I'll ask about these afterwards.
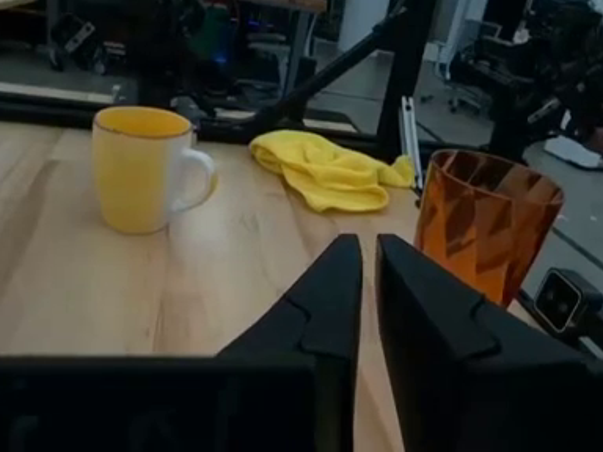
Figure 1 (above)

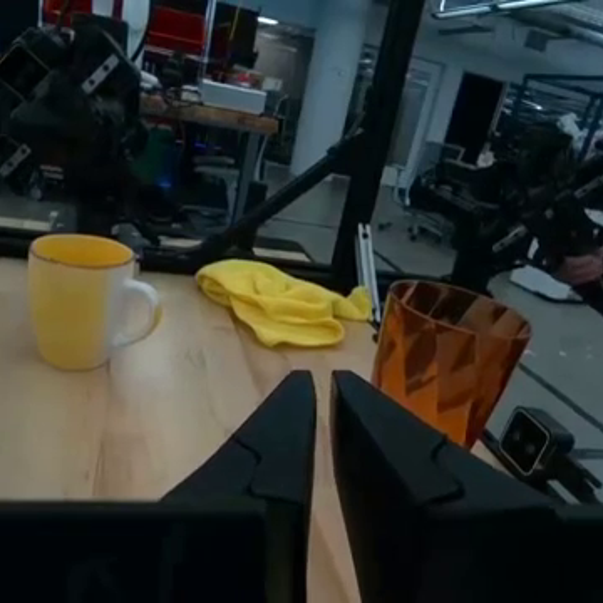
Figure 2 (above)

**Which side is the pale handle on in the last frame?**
left

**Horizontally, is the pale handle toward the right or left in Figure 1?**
left

